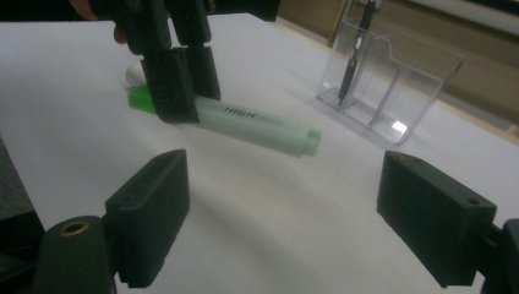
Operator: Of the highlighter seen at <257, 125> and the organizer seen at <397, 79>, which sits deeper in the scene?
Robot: The organizer, by depth.
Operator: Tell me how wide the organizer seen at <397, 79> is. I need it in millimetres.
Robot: 126 mm or so.
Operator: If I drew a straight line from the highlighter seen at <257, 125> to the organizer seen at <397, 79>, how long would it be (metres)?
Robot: Close to 0.209 m.
